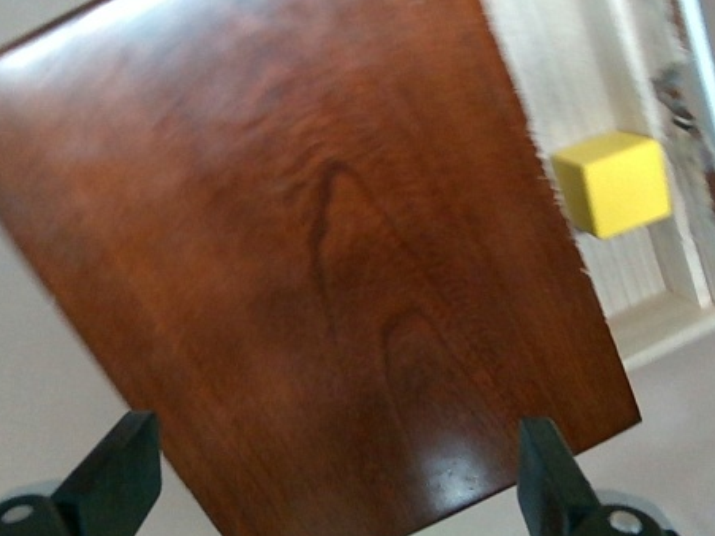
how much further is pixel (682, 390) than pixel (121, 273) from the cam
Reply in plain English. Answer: Around 326 millimetres, I think.
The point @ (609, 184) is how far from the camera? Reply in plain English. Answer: 402 millimetres or so.
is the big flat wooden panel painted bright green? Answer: no, it's a reddish brown
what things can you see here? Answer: a glossy brown wooden panel, a yellow block, an open pale wooden compartment, and two dark gripper fingers.
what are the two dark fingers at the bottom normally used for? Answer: gripping and picking things up
